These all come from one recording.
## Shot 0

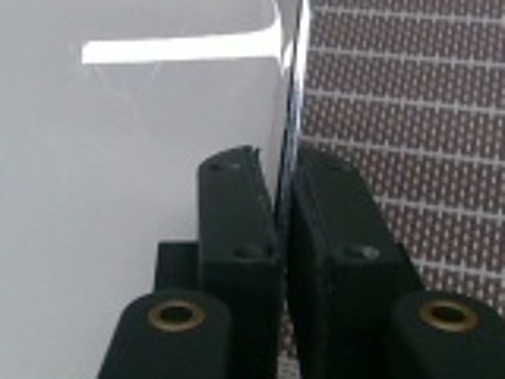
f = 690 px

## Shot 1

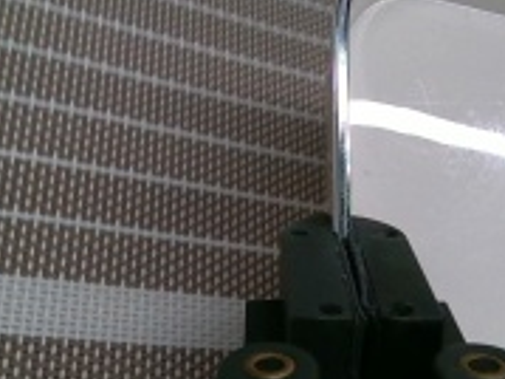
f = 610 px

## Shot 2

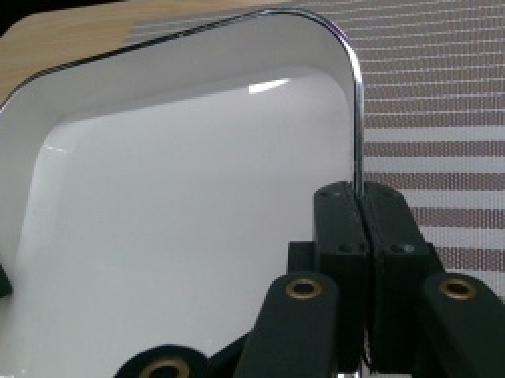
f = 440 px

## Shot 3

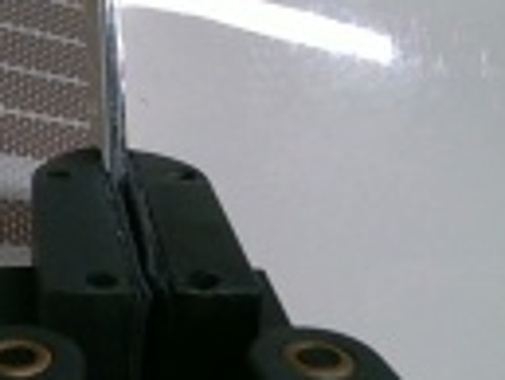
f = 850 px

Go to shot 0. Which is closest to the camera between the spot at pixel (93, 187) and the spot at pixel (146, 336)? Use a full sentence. Looking at the spot at pixel (93, 187) and the spot at pixel (146, 336), what sits nearer the lens is the spot at pixel (146, 336).
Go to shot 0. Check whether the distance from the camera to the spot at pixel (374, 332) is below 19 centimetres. yep
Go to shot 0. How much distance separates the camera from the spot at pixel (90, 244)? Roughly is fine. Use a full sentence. In camera coordinates, the spot at pixel (90, 244) has a depth of 13 centimetres.
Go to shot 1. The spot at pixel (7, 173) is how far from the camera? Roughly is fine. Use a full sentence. The depth at the spot at pixel (7, 173) is 12 centimetres.
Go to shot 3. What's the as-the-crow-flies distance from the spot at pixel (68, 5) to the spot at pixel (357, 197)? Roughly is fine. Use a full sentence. A string stretched from the spot at pixel (68, 5) to the spot at pixel (357, 197) would measure 11 centimetres.
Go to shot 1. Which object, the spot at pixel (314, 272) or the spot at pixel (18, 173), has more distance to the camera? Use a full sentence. Of the spot at pixel (314, 272) and the spot at pixel (18, 173), the one farther from the camera is the spot at pixel (18, 173).
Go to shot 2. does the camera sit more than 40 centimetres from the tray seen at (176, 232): nope
